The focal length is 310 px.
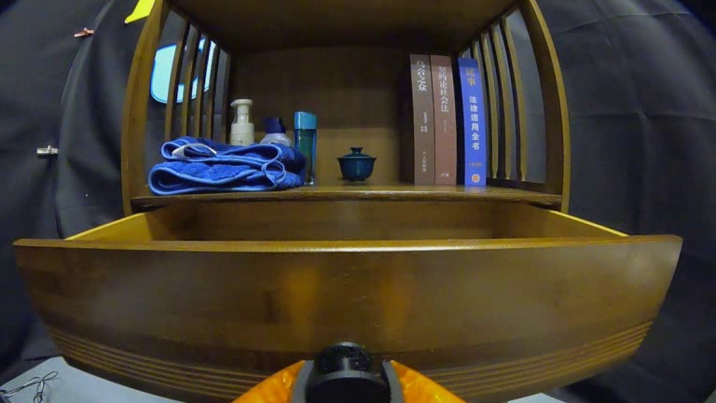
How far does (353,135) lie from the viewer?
656 mm

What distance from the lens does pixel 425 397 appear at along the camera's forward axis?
92 millimetres

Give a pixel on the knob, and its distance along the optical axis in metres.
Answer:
[344,360], 0.117 metres

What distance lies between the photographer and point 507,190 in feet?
1.229

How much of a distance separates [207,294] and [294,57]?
2.200 ft

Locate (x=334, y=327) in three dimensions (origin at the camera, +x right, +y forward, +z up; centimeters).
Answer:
(-1.2, 13.7, -7.1)

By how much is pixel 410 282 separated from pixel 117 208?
3.988 ft

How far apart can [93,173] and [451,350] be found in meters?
1.309

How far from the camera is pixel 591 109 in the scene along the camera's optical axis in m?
0.724

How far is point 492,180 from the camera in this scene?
0.512m

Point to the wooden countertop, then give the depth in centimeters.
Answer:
(390, 193), 31.5 centimeters

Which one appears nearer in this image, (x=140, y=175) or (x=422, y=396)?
(x=422, y=396)

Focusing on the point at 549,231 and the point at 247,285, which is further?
the point at 549,231

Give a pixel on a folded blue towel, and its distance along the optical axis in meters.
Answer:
[225, 166], 0.328 meters

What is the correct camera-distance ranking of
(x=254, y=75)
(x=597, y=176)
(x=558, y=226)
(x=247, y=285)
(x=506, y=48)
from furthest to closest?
(x=597, y=176), (x=254, y=75), (x=506, y=48), (x=558, y=226), (x=247, y=285)

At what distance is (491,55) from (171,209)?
635mm

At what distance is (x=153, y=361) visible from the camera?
0.435 ft

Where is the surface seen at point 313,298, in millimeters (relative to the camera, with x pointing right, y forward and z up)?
(-21, 137, -53)

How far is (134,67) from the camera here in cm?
28.6

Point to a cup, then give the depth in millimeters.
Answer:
[356,165], 540 millimeters

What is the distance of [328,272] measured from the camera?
0.136 meters
